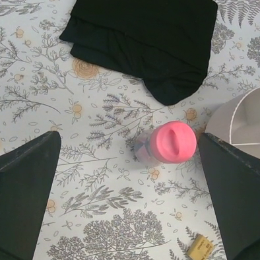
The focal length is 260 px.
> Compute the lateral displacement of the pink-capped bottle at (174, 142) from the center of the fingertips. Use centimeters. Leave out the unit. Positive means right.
4.3
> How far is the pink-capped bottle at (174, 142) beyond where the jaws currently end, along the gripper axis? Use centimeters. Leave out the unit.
5.2
